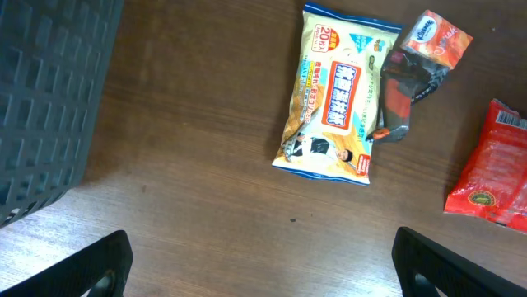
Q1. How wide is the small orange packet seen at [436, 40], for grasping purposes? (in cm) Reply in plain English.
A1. The small orange packet seen at [436, 40] measures 7.4 cm across.

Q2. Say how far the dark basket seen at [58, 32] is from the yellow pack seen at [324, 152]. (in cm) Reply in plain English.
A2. From the dark basket seen at [58, 32] to the yellow pack seen at [324, 152] it is 31.3 cm.

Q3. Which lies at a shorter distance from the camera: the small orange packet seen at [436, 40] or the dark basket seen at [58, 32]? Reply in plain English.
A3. For the small orange packet seen at [436, 40] versus the dark basket seen at [58, 32], closer to the camera is the dark basket.

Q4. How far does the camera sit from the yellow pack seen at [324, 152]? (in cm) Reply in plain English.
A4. In camera coordinates, the yellow pack seen at [324, 152] has a depth of 34.9 cm.

